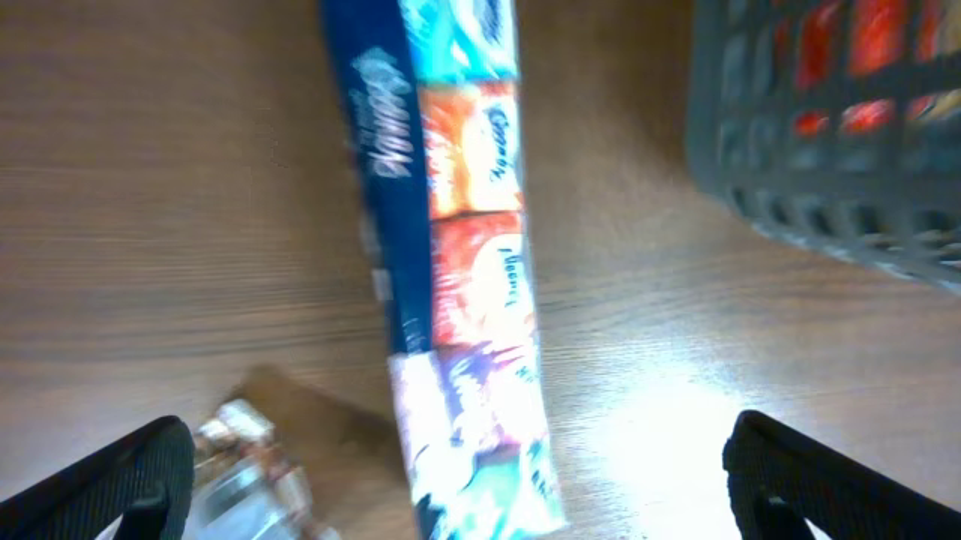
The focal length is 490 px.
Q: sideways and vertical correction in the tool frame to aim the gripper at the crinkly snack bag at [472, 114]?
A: 0.3 centimetres left; 4.2 centimetres up
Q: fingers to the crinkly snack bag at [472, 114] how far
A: roughly 14.2 centimetres
